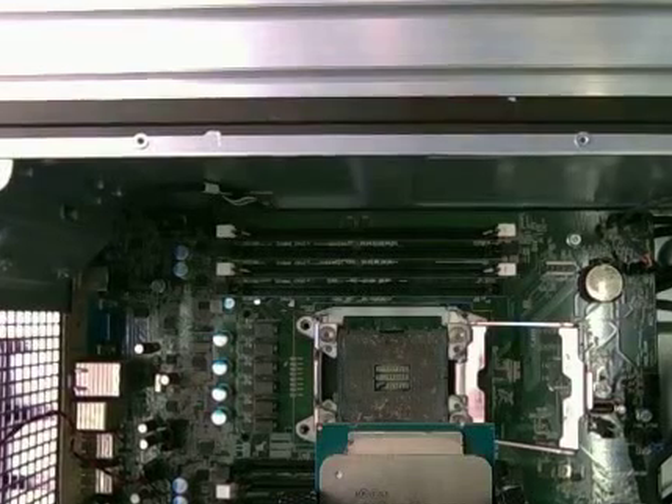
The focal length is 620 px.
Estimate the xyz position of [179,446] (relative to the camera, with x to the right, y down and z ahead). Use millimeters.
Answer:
(-84, 105, 336)

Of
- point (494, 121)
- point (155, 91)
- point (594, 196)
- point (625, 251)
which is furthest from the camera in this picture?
point (155, 91)

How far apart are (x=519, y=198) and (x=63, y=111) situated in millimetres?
212

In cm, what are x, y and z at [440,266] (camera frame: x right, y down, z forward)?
(5.7, 0.8, 33.4)

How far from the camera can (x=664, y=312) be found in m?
0.339

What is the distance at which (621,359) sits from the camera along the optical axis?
0.324 m

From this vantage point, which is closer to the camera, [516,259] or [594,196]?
[594,196]

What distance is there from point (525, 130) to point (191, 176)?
152 mm

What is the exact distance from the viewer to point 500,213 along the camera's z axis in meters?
0.335

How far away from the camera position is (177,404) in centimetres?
33.9

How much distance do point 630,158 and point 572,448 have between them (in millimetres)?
184

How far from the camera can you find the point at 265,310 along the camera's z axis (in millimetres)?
341

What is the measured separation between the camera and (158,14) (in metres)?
0.375

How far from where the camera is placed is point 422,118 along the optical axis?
193 millimetres

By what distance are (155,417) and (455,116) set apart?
0.239 meters

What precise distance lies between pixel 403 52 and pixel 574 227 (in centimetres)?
14.0

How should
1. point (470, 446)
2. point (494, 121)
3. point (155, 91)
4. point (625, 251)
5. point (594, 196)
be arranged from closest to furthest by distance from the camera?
point (470, 446) → point (494, 121) → point (594, 196) → point (625, 251) → point (155, 91)

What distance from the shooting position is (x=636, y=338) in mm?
325

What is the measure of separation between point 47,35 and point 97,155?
0.736ft

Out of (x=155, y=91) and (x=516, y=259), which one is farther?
(x=155, y=91)

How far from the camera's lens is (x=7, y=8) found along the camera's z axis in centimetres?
38.1

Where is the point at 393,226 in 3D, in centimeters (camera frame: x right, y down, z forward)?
(3.2, -1.4, 33.9)

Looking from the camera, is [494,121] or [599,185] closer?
[494,121]
